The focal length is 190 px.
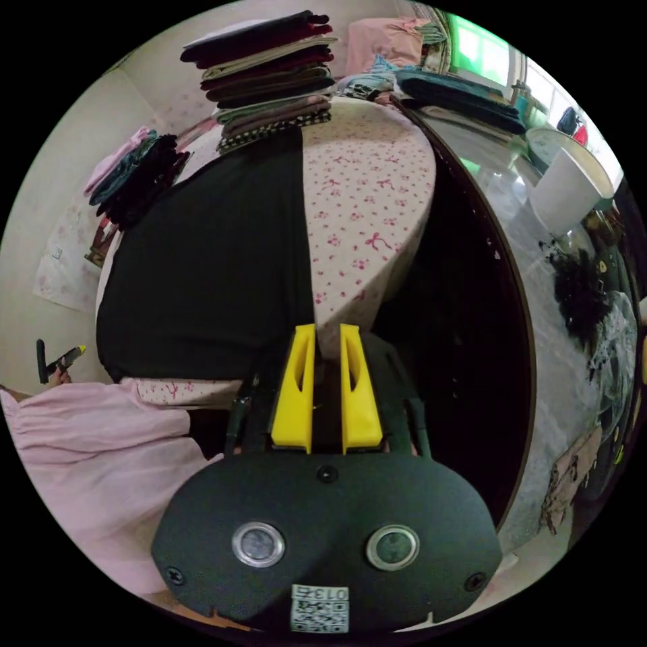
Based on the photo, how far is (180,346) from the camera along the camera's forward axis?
10.22 inches

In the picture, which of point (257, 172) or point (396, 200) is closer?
point (396, 200)

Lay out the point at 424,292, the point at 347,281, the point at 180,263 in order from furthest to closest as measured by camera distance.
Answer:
the point at 424,292, the point at 180,263, the point at 347,281

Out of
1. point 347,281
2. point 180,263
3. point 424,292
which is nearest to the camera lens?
point 347,281

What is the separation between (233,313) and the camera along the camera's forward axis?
0.26m

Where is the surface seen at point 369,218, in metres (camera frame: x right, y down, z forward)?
(0.071, -0.162, 0.248)

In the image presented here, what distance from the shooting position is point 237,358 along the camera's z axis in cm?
23.9

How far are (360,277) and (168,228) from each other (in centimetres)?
50.8

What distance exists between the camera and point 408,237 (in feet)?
0.76

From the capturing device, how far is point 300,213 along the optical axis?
0.27 meters

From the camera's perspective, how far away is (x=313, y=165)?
30.1cm

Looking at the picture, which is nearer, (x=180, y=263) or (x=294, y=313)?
(x=294, y=313)

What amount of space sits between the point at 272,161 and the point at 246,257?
282mm

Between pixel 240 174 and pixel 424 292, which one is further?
pixel 424 292

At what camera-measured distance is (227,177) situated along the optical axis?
0.35 m

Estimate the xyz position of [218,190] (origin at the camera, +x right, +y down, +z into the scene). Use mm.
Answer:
(-251, -331, 341)

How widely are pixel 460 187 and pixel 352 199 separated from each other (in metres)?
0.23

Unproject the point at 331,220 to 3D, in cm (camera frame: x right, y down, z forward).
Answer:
(1.4, -16.4, 25.9)

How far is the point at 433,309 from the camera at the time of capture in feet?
2.78

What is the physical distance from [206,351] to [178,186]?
0.62 meters

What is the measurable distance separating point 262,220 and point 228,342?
0.21m

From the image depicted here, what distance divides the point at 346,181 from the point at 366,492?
38.6 cm

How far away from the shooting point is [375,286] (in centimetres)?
25.2
